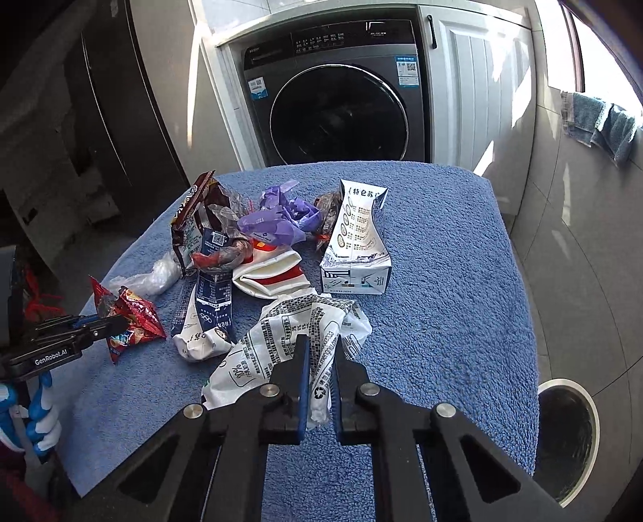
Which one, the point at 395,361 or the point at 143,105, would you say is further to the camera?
the point at 143,105

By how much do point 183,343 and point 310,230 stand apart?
0.498 ft

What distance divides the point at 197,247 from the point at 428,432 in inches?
10.00

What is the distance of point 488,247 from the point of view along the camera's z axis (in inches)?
7.99

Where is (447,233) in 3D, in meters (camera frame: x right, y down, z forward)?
(0.135, -0.048, 0.228)

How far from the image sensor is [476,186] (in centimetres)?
27.8

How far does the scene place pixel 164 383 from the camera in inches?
6.79

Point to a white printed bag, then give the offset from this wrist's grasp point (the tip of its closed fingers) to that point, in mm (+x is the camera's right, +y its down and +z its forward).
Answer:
[281,333], offset (-20, -7, 1)

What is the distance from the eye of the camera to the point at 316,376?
0.097 metres

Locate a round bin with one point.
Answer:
[570,442]

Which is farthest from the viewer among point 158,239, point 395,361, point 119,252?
point 119,252

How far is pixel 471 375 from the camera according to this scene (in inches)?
5.20

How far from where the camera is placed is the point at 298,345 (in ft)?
0.351

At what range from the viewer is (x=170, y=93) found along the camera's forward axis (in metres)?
0.635

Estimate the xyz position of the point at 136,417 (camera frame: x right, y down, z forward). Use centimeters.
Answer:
(-15.9, 12.2, 14.9)

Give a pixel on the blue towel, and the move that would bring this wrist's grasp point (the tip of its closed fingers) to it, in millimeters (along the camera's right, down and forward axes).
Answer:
(442,257), offset (115, -57, 80)

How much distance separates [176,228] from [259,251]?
91 mm

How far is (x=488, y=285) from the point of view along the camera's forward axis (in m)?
0.175

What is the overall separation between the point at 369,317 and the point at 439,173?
0.912 feet

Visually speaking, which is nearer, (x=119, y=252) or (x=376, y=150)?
(x=376, y=150)

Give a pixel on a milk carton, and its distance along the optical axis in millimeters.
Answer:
(354, 249), 183 millimeters
